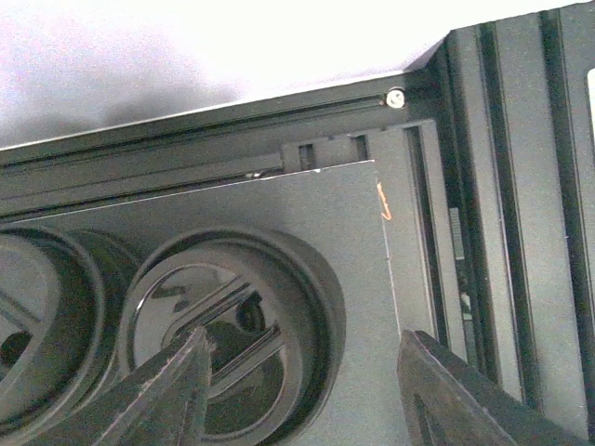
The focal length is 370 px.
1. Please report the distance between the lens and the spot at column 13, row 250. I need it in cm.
14.3 centimetres.
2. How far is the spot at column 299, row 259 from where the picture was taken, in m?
0.147 metres.
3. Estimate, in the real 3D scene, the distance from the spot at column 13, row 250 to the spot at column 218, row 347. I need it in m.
0.092 metres.
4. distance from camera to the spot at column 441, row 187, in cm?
20.0 centimetres.
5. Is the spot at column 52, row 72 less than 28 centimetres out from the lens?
Yep.
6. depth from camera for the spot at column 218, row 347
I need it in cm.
13.3 centimetres.
